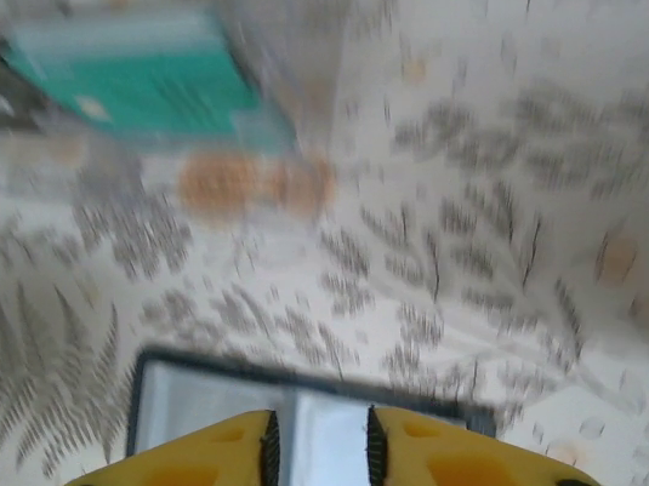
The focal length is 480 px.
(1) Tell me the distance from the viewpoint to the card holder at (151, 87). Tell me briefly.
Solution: 15.8 centimetres from the camera.
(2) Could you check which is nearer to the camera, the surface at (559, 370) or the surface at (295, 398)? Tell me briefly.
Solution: The surface at (559, 370) is the nearer one.
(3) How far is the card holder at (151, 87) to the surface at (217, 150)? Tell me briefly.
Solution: I get 6.2 centimetres.
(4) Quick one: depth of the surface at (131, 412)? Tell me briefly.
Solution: Maybe 21.5 centimetres.
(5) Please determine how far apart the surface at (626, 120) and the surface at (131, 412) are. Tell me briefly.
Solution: Around 23.1 centimetres, point to point.
